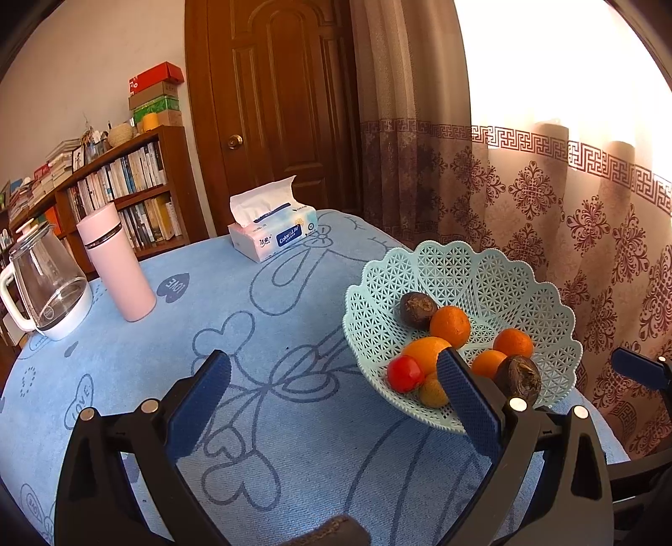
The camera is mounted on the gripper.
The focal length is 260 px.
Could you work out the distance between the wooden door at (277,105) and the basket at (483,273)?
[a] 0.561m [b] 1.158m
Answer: [b]
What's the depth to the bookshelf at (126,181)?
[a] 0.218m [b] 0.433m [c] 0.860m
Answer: [c]
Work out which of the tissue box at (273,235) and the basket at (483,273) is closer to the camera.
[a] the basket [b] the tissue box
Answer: [a]
